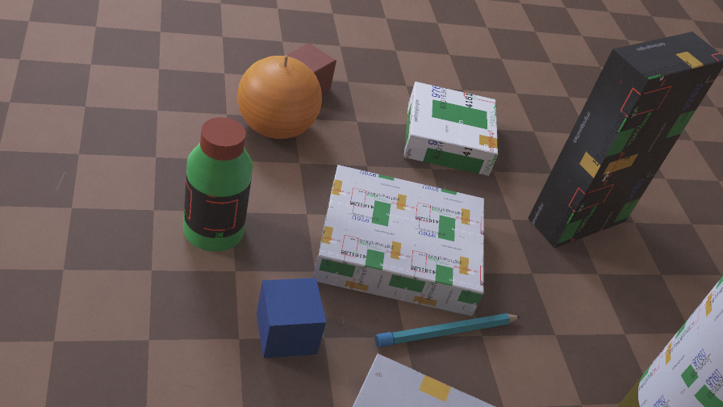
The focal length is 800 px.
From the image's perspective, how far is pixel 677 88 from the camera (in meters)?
0.58

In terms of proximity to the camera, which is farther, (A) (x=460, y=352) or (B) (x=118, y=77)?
(B) (x=118, y=77)

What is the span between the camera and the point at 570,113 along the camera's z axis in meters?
0.81

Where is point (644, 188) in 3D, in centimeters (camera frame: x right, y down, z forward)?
(24.1, -1.3, 67.9)

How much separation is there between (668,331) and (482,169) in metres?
0.20

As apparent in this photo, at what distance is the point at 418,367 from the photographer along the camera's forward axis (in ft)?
1.83

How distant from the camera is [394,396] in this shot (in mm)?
494

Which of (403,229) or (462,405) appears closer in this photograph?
(462,405)

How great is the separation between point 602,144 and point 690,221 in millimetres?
191

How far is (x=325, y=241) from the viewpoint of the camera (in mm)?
583

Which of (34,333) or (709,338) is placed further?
(34,333)

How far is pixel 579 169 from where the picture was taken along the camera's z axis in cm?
62.1

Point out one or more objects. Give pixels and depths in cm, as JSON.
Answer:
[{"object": "pencil", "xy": [443, 329], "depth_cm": 57.4}, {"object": "bottle", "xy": [217, 186], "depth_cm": 54.6}, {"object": "box", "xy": [451, 129], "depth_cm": 70.9}]

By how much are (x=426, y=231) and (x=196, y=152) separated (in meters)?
0.18

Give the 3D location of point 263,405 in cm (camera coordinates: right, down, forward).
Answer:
(-6.3, 13.0, 51.3)

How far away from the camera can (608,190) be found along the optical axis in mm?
642

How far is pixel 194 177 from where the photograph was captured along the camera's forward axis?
1.800ft

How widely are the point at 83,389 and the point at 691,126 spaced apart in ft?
2.15
